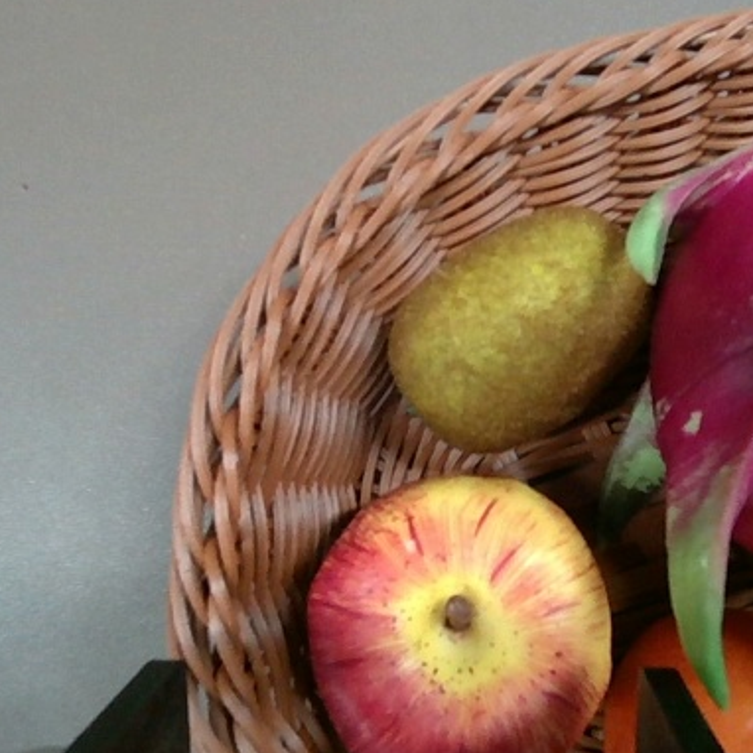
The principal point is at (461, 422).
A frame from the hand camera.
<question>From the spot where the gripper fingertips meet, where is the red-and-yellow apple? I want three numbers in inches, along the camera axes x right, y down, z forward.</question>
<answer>(0.4, -0.9, -0.2)</answer>
